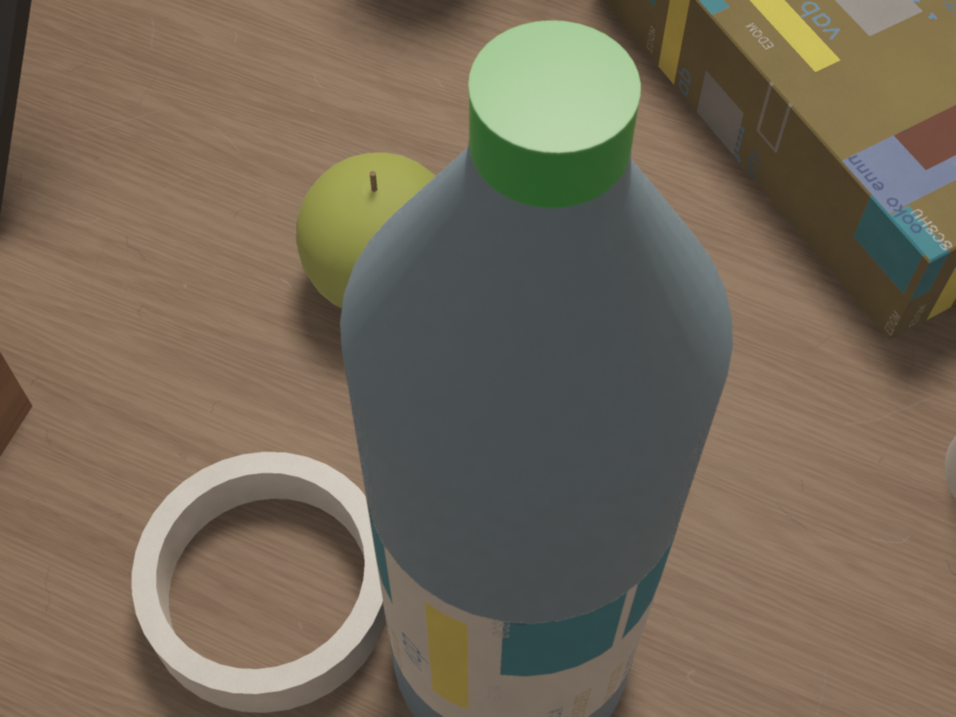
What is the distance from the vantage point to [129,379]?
1.850 feet

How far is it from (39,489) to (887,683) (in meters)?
0.333

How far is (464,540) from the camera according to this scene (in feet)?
1.022

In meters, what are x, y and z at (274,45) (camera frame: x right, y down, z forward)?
(-0.098, -0.150, 0.656)

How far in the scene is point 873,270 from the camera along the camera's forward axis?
56.0cm

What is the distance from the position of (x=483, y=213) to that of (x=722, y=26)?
363 mm

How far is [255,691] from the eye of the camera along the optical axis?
1.557 ft

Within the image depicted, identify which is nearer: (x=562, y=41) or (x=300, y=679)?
(x=562, y=41)

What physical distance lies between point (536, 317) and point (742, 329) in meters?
0.332

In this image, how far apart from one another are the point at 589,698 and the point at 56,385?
0.867ft

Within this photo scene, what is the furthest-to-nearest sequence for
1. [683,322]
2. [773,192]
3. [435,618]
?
[773,192] → [435,618] → [683,322]

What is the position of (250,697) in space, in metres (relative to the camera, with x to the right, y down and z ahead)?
(-0.080, 0.119, 0.478)

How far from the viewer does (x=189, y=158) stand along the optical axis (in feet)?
2.038

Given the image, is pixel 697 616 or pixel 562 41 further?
pixel 697 616

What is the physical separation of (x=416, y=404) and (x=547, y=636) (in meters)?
0.107

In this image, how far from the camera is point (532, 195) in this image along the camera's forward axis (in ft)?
0.793

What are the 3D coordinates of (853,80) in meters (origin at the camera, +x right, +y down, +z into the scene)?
(0.156, -0.116, 0.568)

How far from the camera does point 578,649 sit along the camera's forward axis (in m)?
0.378

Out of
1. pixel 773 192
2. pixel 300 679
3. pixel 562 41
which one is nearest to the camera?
pixel 562 41

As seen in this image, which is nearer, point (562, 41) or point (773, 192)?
point (562, 41)

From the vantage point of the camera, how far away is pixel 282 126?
0.631 m

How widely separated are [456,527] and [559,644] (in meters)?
0.078

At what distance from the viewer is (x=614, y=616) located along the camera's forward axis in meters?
0.368
